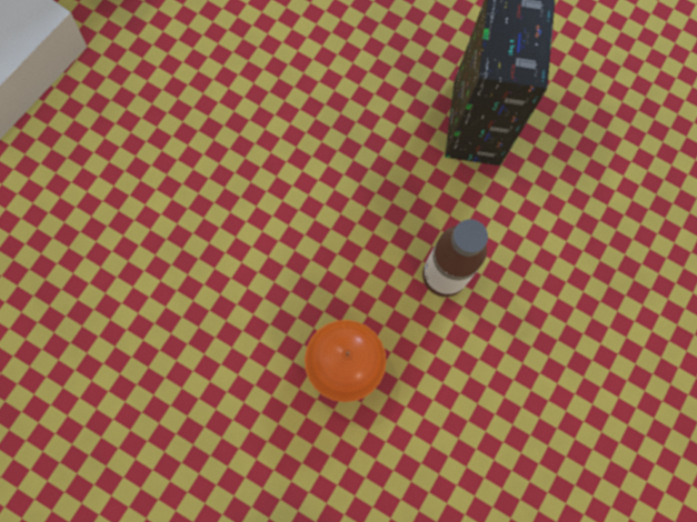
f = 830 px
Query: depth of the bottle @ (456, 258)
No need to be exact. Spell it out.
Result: seventy-three centimetres
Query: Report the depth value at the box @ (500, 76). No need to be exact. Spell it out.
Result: seventy-one centimetres
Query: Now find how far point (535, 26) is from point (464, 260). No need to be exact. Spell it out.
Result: twenty-two centimetres
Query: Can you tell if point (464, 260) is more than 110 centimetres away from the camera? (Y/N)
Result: N
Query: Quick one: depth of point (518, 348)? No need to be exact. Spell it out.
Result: eighty-three centimetres
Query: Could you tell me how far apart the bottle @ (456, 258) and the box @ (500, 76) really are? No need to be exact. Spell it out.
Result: sixteen centimetres
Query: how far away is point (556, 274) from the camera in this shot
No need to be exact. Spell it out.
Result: eighty-five centimetres
